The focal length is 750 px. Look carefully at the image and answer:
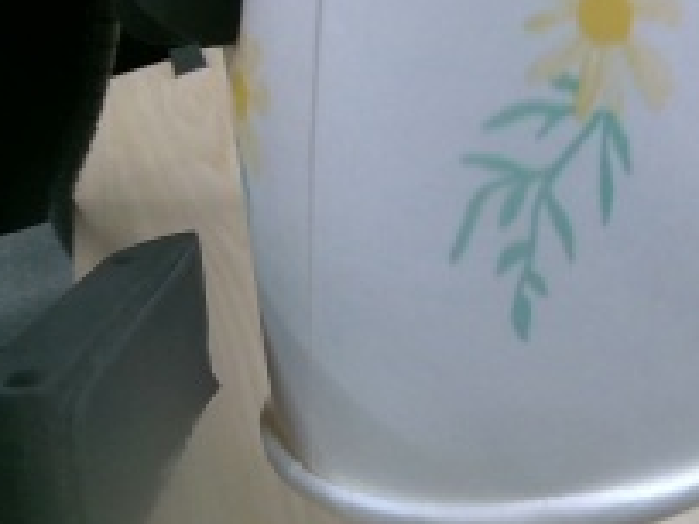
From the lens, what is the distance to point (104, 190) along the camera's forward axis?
0.373 m

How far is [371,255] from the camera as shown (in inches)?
2.75

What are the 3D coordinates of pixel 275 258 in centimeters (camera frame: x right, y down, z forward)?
(-0.7, 0.0, 7.8)

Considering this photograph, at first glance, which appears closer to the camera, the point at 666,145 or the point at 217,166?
the point at 666,145

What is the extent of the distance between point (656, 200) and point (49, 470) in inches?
2.27

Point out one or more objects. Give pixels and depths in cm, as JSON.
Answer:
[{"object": "upside-down paper cup", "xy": [525, 196], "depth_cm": 6.5}]

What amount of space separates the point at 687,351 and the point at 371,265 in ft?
0.103

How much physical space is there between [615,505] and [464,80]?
42 millimetres

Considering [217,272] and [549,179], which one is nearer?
[549,179]

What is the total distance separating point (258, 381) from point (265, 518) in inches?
2.01

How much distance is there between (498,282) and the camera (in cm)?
6.7

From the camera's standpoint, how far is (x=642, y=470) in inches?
2.75

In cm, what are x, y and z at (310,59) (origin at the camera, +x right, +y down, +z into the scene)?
(-0.4, -1.9, 6.8)

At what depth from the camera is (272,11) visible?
0.071 m

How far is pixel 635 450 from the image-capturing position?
2.74 inches

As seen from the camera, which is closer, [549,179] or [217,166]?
[549,179]

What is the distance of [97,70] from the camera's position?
0.310 m

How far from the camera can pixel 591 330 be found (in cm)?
6.7
